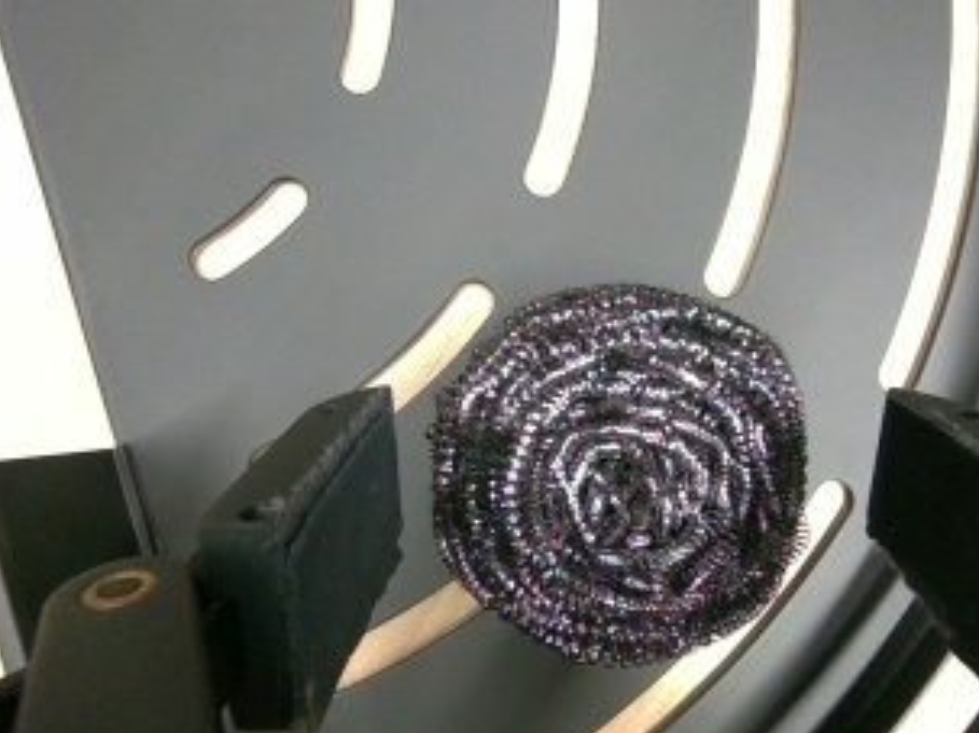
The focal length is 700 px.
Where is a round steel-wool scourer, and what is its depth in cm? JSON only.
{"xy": [618, 456], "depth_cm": 9.7}
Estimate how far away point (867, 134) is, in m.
0.14
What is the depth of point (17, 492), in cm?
10.2
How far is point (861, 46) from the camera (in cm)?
14.2
